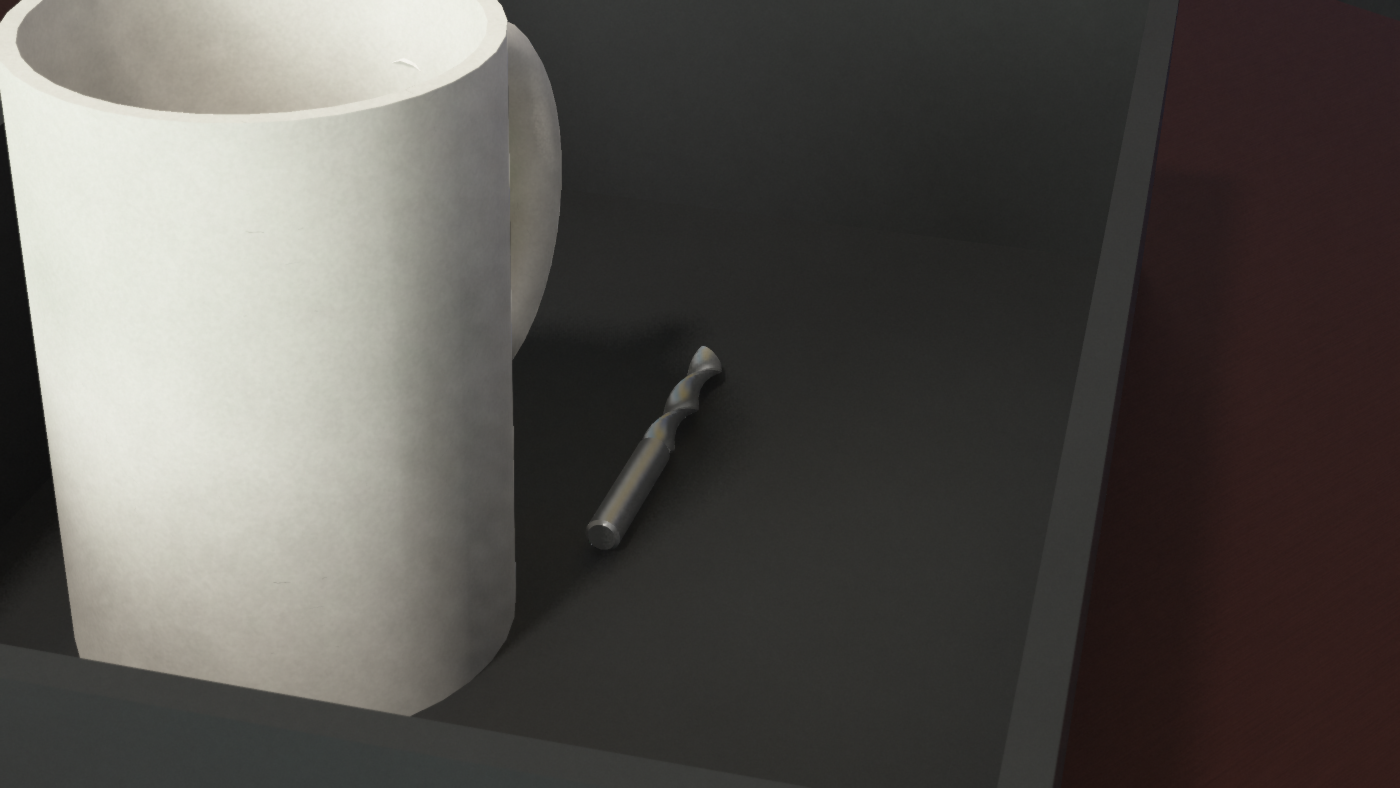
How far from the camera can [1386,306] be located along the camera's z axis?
0.507 m

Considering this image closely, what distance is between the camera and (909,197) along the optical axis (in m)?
0.521

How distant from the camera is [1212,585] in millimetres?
408

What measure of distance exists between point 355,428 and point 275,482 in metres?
0.014

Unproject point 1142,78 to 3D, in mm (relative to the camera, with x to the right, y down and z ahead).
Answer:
(83, -59, 421)

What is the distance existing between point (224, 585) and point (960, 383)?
0.587ft

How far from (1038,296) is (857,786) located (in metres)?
0.177

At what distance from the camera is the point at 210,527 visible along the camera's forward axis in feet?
1.105

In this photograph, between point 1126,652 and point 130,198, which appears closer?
point 130,198

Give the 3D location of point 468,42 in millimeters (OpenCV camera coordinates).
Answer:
(-37, -56, 355)

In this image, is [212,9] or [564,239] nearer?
[212,9]

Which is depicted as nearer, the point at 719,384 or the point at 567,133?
the point at 719,384

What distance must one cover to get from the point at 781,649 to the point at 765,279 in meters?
0.139

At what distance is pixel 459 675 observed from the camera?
369 millimetres

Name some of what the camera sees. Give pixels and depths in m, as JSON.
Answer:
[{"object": "mug", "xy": [283, 328], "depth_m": 0.320}]

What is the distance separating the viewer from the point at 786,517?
41.8 centimetres

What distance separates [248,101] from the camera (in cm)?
37.8

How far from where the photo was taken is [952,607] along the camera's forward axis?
1.294 feet
